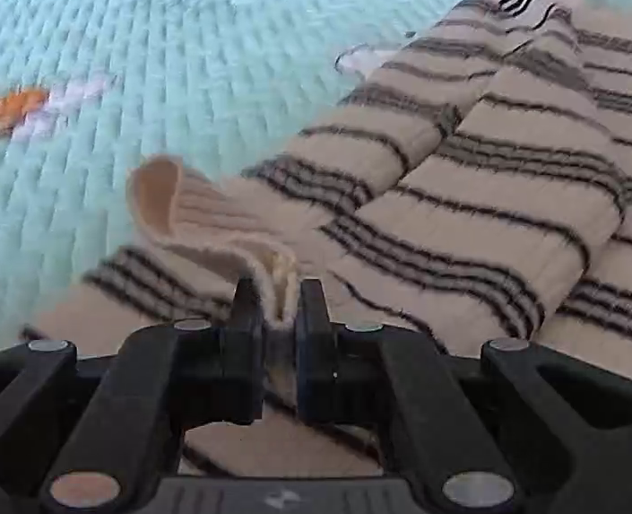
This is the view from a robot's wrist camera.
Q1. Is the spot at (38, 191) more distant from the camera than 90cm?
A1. no

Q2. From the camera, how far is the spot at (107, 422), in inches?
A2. 2.8in

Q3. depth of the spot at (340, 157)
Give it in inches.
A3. 12.6in

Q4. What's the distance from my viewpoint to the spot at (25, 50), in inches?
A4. 20.8in

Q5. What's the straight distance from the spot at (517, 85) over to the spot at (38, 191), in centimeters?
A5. 27.8cm

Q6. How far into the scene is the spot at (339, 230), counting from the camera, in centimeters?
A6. 27.6cm

